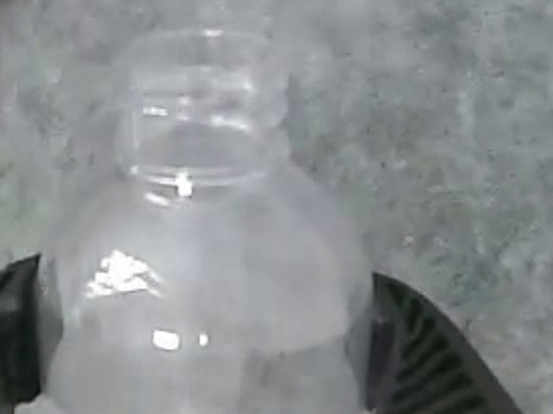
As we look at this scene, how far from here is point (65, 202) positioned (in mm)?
200

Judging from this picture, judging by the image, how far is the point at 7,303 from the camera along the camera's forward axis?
12.0 centimetres

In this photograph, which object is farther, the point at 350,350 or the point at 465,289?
the point at 465,289

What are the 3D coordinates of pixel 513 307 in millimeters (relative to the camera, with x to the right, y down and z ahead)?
(51, 22, 203)

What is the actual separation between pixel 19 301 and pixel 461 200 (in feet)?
0.376

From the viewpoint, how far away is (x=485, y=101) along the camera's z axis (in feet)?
0.689

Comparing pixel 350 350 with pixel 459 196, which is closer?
pixel 350 350

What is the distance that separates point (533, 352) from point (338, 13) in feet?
0.286

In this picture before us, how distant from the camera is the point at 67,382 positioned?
0.122 m

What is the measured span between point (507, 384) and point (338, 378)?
0.085 meters

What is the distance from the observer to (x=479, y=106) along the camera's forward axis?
0.689ft

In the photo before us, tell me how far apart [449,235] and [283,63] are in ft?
0.176

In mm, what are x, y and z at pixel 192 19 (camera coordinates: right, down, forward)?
(-19, -44, 209)

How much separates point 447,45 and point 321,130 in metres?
0.036

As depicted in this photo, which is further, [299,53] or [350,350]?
[299,53]

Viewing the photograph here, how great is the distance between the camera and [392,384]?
111 mm

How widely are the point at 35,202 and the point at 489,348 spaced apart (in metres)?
0.104

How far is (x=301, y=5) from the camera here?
0.693 ft

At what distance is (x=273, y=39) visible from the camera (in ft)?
0.687

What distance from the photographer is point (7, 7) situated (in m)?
0.206

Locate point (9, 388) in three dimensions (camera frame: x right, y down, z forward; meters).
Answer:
(-0.033, 0.022, 0.113)
